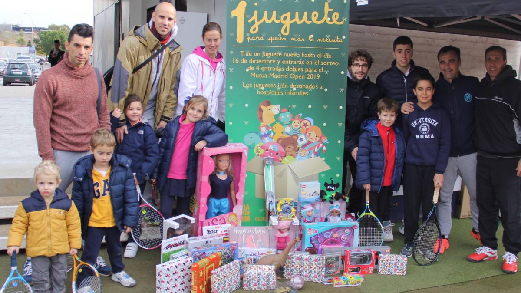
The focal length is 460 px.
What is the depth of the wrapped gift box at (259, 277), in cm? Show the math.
Edges: (242, 279), (276, 279)
Physical span ≈ 28.1 cm
Span in the image = 276 − 242 = 34 px
Distance = focal length × physical span ÷ span in the image = 460 × 28.1 ÷ 34 = 380.2 cm
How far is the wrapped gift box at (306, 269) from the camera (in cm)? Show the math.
Edges: (283, 267), (324, 267)
Physical span ≈ 35.9 cm
Span in the image = 324 − 283 = 41 px
Distance = focal length × physical span ÷ span in the image = 460 × 35.9 ÷ 41 = 402.8 cm
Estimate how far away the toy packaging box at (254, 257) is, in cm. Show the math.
Edges: (240, 271), (275, 250)
Physical span ≈ 36.5 cm
Span in the image = √((275 − 240)² + (271 − 250)²) = 41 px
Distance = focal length × physical span ÷ span in the image = 460 × 36.5 ÷ 41 = 409.5 cm
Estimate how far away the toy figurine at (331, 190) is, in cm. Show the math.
Edges: (320, 197), (346, 197)
Physical span ≈ 27.0 cm
Span in the image = 346 − 320 = 26 px
Distance = focal length × physical span ÷ span in the image = 460 × 27.0 ÷ 26 = 477.7 cm
